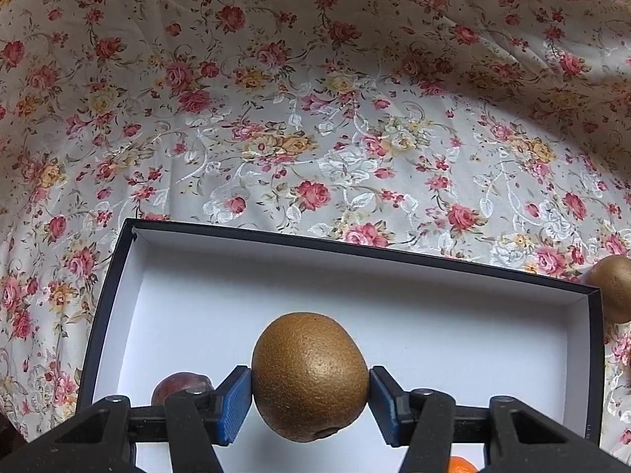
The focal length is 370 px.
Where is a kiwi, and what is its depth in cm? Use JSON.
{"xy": [310, 377], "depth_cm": 12.2}
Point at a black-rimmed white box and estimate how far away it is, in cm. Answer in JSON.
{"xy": [189, 295], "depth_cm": 23.5}
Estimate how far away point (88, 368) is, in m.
0.187
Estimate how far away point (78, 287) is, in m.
0.241
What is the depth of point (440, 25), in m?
0.247
